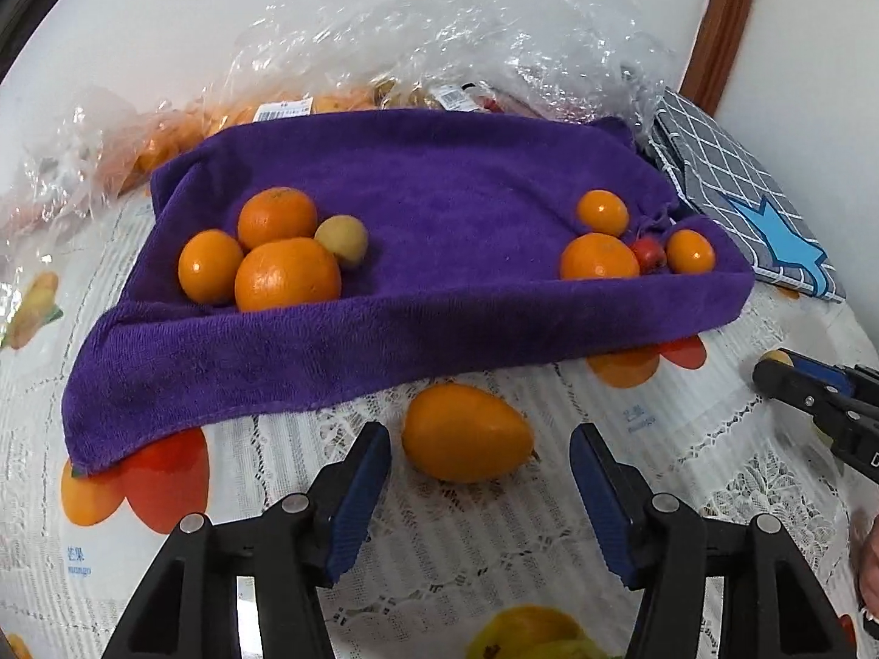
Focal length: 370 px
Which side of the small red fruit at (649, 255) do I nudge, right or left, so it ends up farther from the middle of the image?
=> left
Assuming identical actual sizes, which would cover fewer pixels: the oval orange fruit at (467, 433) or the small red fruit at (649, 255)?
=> the small red fruit
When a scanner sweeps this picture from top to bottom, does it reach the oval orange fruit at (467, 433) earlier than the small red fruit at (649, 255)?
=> no
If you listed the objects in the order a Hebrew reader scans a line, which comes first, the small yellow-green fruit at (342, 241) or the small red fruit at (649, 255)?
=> the small red fruit
